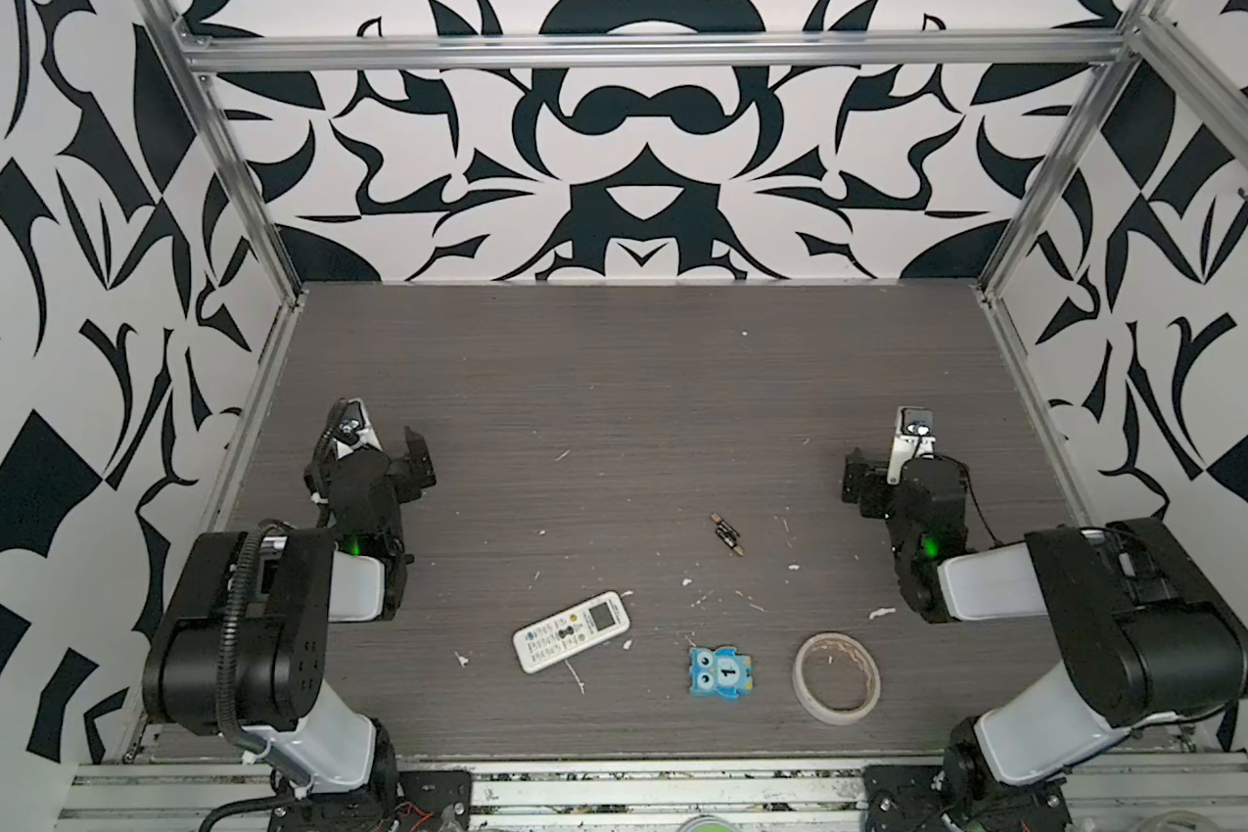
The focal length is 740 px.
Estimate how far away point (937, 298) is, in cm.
123.9
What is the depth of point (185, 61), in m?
0.936
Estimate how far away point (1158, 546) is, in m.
0.517
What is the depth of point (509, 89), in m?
1.008
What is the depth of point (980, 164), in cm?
111.2
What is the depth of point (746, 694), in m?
0.822
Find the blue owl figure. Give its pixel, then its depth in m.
(726, 670), 0.828 m
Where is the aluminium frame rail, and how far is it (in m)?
(421, 45), 0.960 m
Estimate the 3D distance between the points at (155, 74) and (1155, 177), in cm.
125.5
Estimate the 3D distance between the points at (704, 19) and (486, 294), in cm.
53.7
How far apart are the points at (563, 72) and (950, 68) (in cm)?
51.4
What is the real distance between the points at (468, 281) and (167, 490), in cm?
54.3
